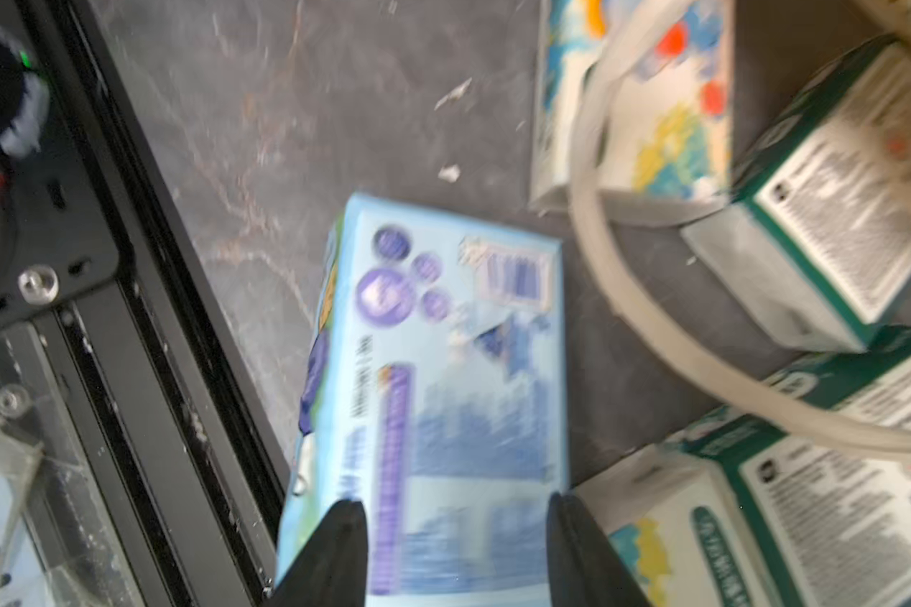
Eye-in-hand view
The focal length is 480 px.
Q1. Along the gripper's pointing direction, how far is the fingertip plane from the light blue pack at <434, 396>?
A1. 8.0 cm

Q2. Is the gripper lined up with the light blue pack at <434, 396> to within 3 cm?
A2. no

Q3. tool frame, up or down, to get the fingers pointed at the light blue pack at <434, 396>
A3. down

